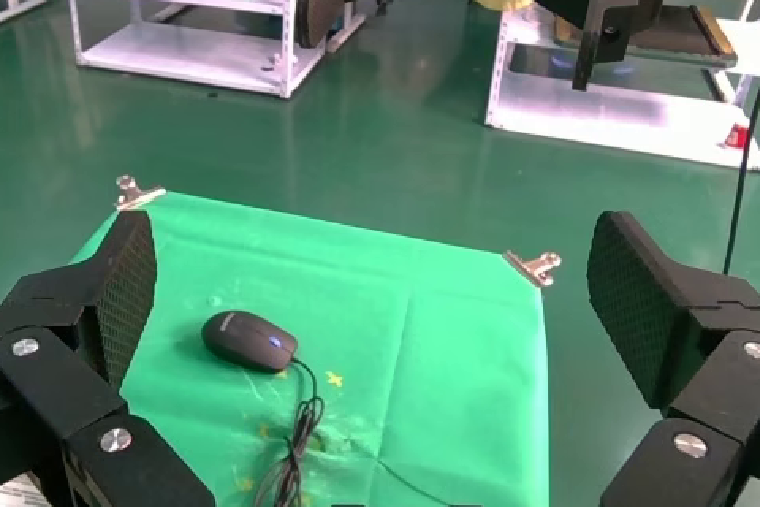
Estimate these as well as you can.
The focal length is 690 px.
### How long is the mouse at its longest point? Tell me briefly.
I'd put the mouse at 98 millimetres.

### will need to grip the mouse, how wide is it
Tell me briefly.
51 millimetres wide.

